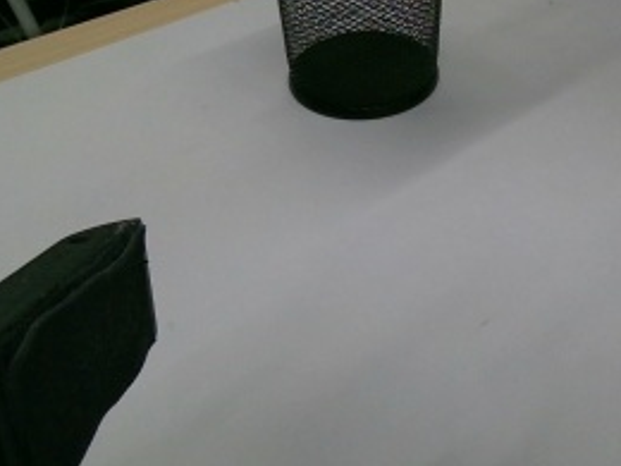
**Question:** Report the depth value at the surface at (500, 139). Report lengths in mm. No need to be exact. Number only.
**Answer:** 243

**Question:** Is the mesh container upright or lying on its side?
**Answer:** The mesh container is upright.

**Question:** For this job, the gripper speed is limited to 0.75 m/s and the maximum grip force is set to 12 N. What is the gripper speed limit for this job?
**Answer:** 0.75 m/s

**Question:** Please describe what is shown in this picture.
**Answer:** A black mesh container stands on a white surface with a pale wooden-coloured strip in the upper left corner, while a dark gripper finger extends in from the lower left.

